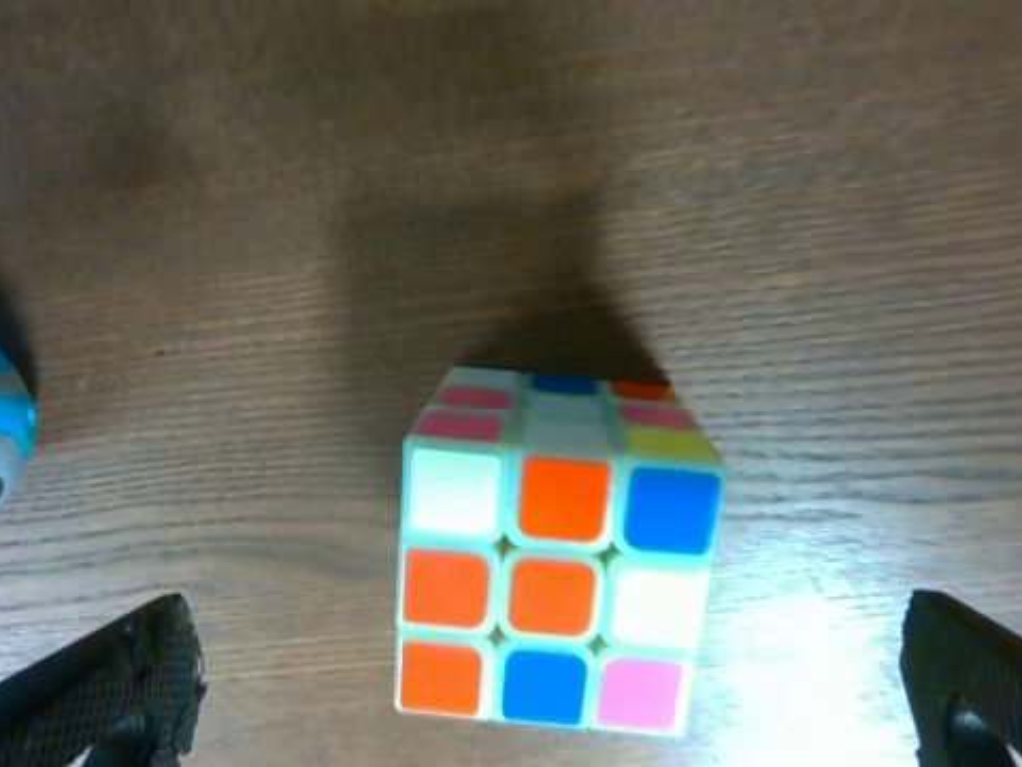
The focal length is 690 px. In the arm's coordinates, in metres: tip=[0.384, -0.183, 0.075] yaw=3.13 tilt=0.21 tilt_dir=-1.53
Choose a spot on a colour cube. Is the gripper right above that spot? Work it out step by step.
Colour cube: pixel (561, 465)
Going straight down, the gripper lands at: (534, 545)
Gap right in the picture ≈ 0.005 m
Gap up in the picture ≈ 0.015 m
Picture right, in the arm's axes = (cos(yaw), sin(yaw)) = (cos(3.13), sin(3.13)) = (-1.000, 0.012)
Picture up, in the arm's axes = (-sin(yaw), cos(yaw)) = (-0.012, -1.000)
Move = gap right × picture right + gap up × picture up = 0.005 × (-1.000, 0.012) + 0.015 × (-0.012, -1.000) = (-0.005, -0.015) m
Target = tip + move = (0.384, -0.183) + (-0.005, -0.015) = (0.379, -0.198) m
Length of the move = √((-0.005)² + (-0.015)²) = 0.016 m
Lined up (within 0.02 m)? 0.016 < 0.02, so yes
